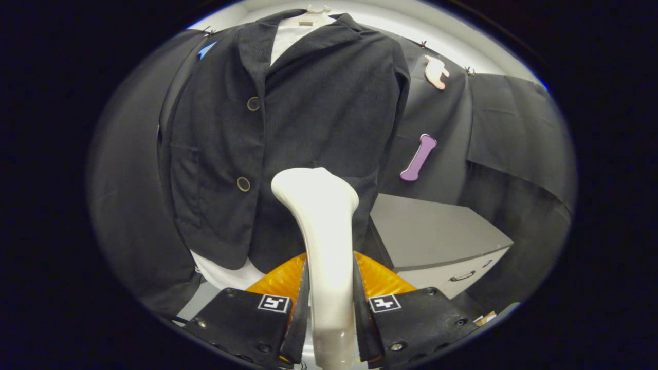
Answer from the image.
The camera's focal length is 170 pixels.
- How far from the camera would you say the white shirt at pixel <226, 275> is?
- ~27.4 centimetres
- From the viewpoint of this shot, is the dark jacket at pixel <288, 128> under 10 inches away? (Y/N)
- Y
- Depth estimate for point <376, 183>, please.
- ~24.3 centimetres
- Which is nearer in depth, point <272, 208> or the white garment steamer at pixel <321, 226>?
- the white garment steamer at pixel <321, 226>
